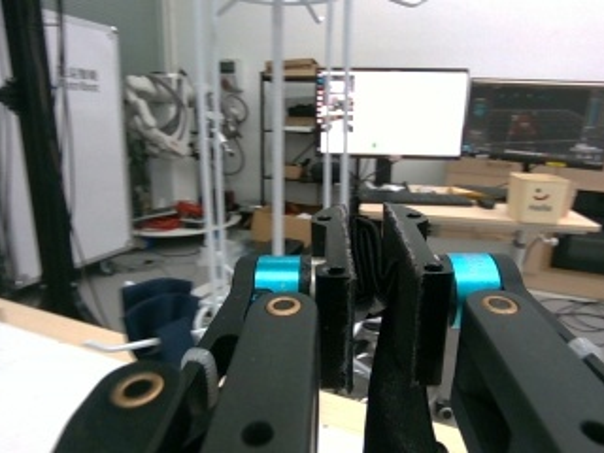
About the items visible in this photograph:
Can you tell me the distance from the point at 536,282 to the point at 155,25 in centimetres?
352.0

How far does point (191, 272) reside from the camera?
2589mm

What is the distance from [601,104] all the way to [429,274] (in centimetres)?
181.2

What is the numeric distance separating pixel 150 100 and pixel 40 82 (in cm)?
167.0

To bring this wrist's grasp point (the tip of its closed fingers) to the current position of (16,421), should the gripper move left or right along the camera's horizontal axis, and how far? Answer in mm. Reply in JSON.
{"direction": "left", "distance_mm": 315}

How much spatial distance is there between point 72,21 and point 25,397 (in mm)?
2165

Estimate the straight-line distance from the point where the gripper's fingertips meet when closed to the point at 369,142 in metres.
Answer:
1.665

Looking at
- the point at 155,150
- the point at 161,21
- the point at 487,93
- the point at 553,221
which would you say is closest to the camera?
the point at 553,221

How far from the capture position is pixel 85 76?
218.9 cm

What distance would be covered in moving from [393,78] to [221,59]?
2.307m

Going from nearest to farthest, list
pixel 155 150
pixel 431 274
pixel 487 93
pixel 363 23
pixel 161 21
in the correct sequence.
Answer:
pixel 431 274, pixel 487 93, pixel 363 23, pixel 155 150, pixel 161 21

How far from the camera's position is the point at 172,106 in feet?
10.021

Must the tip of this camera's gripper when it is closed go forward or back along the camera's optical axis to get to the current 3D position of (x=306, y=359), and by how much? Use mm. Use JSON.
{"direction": "back", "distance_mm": 56}

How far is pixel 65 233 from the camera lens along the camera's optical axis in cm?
143.3

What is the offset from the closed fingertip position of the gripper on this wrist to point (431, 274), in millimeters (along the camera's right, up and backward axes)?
(10, -3, 35)

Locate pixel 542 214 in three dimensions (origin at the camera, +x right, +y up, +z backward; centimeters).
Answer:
(78.6, 4.0, -129.6)

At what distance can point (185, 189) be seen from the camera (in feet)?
10.768

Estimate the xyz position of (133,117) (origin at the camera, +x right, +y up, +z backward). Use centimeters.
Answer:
(-109.7, 70.8, -272.6)

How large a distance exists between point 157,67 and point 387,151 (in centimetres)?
269.3

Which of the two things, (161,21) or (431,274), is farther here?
(161,21)

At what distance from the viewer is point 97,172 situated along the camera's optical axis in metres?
2.334

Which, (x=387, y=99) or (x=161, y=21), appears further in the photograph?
(x=161, y=21)

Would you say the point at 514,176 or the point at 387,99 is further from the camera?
the point at 387,99

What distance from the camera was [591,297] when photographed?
87.49 inches

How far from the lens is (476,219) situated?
1.356m

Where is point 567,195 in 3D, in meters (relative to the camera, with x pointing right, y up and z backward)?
(0.857, 0.101, -1.275)

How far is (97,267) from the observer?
256.8cm
